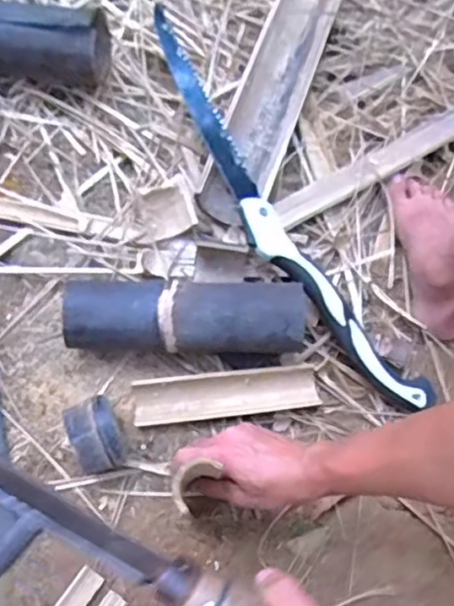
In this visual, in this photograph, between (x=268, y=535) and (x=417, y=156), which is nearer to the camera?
(x=268, y=535)

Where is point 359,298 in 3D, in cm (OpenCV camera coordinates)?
(17.1, -0.4, 81.9)

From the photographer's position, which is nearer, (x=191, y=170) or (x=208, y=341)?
(x=208, y=341)

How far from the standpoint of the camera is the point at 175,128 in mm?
860

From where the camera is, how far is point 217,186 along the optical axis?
810mm

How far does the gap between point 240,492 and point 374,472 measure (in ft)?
0.498

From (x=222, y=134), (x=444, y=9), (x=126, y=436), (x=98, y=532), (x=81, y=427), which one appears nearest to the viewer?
(x=98, y=532)

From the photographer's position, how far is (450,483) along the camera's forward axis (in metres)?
0.434

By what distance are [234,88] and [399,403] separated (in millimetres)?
483

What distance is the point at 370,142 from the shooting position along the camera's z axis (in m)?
0.904

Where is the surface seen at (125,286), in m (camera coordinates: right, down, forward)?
(-0.113, -0.017, 0.720)

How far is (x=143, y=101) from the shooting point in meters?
0.902

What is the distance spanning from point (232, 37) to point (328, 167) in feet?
0.814

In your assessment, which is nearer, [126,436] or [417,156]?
[126,436]

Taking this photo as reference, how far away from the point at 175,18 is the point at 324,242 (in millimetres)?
388

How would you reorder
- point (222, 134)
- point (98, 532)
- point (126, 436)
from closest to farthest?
point (98, 532), point (126, 436), point (222, 134)

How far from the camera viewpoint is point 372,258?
833 mm

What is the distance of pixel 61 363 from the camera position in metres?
0.775

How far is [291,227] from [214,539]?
41.2cm

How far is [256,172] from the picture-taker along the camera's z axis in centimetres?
82.6

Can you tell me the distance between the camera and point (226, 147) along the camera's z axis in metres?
0.815

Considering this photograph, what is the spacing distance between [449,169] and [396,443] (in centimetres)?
56.0

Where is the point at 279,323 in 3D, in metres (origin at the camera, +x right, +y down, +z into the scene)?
(0.060, 0.024, 0.718)
